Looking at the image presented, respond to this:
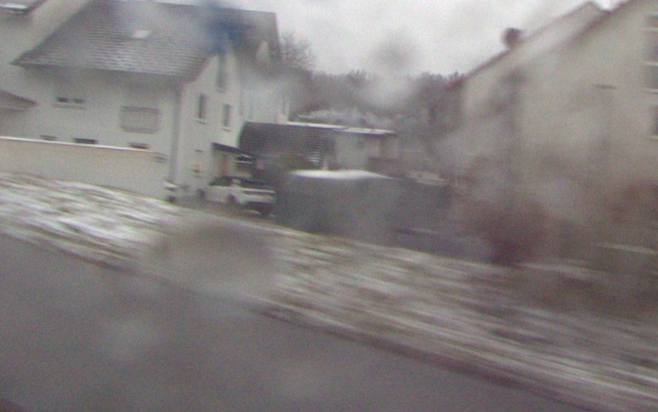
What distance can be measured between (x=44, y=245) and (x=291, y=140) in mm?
47604

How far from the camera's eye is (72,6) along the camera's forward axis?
39.5 meters

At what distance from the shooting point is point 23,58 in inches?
1420

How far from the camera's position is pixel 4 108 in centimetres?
3623

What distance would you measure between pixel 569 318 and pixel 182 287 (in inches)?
148

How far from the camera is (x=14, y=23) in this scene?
36421mm

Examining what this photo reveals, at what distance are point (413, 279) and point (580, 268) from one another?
2.10m

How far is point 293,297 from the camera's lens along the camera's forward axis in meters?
7.78

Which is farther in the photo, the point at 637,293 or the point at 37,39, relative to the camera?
the point at 37,39

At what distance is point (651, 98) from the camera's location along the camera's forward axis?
24.4 metres

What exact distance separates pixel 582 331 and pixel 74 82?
110ft

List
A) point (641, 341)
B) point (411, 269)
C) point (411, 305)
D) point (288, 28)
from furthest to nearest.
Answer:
point (411, 269)
point (288, 28)
point (411, 305)
point (641, 341)

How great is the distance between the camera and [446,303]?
7.22m

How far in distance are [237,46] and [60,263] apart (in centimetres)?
294

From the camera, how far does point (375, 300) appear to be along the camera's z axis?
24.7 feet

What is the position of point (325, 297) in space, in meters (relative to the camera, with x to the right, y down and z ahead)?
(0.00, 0.94, 7.78)

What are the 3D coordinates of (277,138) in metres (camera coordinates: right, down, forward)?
(-3.75, -4.99, 56.95)

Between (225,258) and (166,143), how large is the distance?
1062 inches

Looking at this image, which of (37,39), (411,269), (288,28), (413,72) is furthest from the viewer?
(37,39)

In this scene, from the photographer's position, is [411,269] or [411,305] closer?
[411,305]

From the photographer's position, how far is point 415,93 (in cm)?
1270

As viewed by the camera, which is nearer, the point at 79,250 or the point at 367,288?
the point at 367,288

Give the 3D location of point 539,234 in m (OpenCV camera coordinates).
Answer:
(2.37, 0.32, 7.77)
